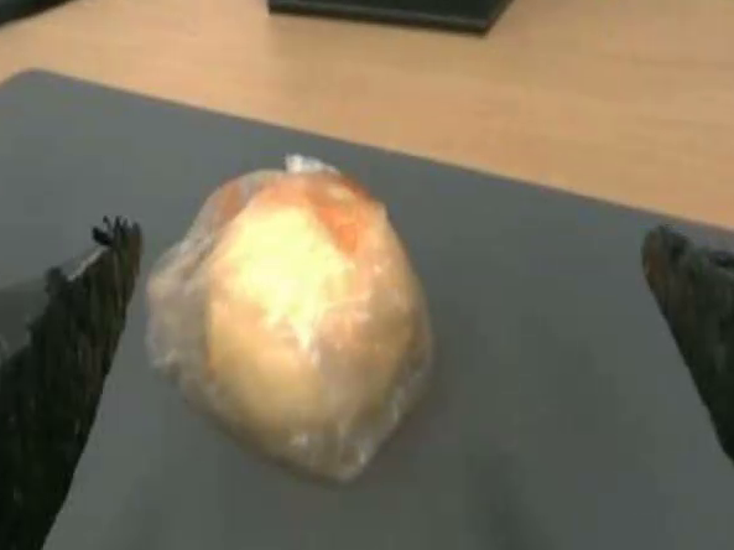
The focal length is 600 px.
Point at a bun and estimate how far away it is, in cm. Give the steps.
Location: (303, 318)
Edges: (191, 227), (412, 402)
Apparent span = sqrt((412 - 191)^2 + (402 - 227)^2) = 282 px
Real span ≈ 9.0 cm
Depth = focal length * real span / apparent span = 600 * 9.0 / 282 = 19.1 cm
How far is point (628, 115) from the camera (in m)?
0.328
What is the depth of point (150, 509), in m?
0.190
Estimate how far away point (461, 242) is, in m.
0.264
